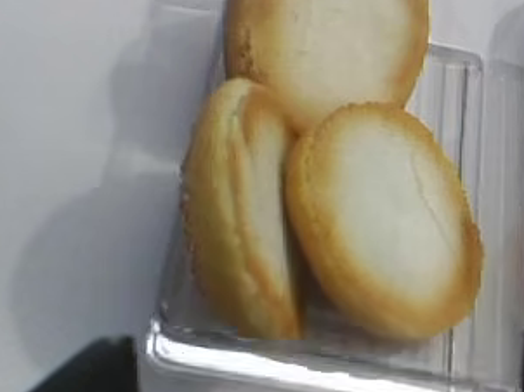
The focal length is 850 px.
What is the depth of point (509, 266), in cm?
36.8
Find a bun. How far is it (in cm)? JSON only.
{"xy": [377, 202], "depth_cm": 31.7}
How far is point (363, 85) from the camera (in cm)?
35.5
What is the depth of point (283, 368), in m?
0.288
